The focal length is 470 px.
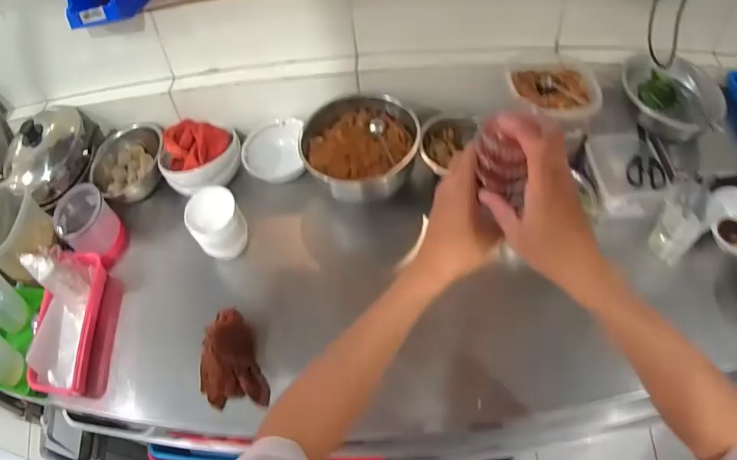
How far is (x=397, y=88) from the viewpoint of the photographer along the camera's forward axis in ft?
2.81

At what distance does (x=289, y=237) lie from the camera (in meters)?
0.88

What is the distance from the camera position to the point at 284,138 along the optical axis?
934mm

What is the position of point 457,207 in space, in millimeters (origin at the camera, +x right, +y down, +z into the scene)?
(84, -21, 443)

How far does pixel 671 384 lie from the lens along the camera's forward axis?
12.64 inches

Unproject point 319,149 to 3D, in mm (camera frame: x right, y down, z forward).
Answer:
(-90, -142, 834)

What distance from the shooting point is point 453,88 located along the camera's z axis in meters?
0.82

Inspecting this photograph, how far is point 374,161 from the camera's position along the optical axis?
817 mm

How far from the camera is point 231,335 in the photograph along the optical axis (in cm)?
71.3

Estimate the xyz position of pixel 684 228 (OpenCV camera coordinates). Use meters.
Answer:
(0.538, 0.011, 0.680)

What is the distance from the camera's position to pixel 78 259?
0.81 m

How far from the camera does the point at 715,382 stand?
0.31m
